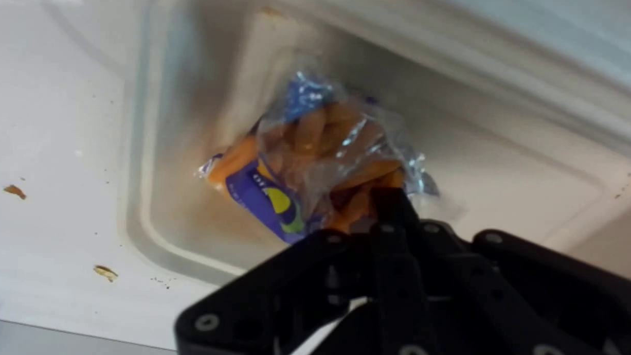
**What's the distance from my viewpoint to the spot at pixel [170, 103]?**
I'd estimate 17.8 cm.

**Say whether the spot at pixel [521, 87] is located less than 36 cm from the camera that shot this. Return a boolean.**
true

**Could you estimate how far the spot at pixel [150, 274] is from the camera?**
Approximately 29.0 cm.

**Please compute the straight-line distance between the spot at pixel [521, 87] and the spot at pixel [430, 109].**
Approximately 3.5 cm.

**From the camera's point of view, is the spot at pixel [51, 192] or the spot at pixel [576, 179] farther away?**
Farther: the spot at pixel [51, 192]

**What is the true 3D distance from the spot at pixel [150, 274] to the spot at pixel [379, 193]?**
About 21.4 cm.

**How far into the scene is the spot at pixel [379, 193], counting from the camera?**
Maybe 15.7 cm.

